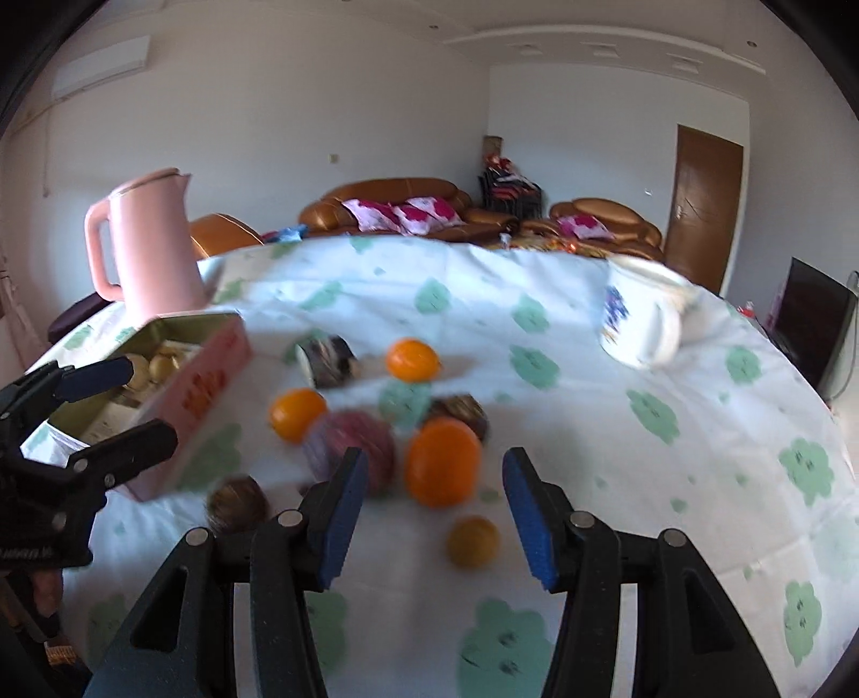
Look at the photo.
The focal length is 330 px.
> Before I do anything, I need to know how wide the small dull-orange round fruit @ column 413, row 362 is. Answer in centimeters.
4.2
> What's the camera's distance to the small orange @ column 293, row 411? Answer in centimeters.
19.4
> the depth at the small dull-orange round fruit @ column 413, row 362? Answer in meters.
0.254
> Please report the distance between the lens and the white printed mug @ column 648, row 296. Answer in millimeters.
251
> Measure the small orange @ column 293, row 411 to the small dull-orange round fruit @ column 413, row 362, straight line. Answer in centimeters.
10.0
